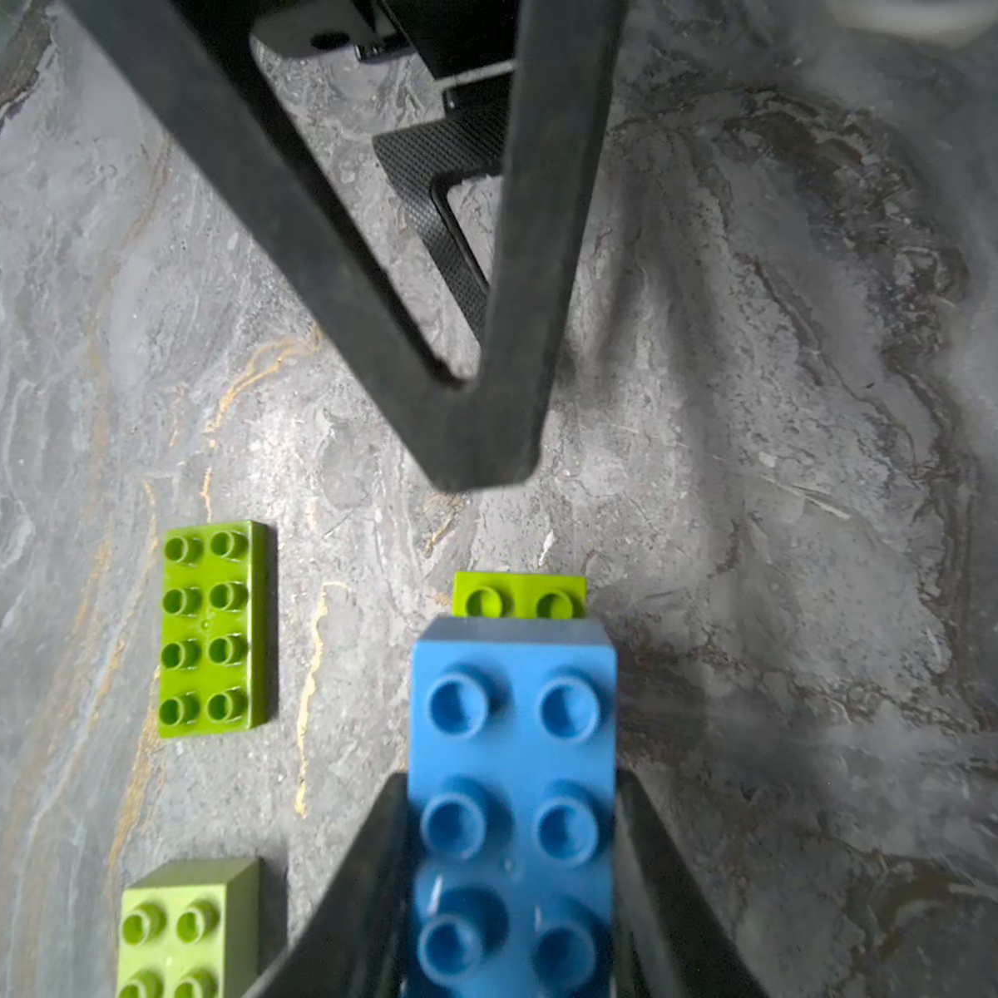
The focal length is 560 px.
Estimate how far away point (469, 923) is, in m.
0.080
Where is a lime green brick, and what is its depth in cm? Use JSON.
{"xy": [215, 559], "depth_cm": 18.7}
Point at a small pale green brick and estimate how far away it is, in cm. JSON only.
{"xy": [486, 594], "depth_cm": 13.9}
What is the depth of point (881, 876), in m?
0.165
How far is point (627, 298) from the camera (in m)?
0.203
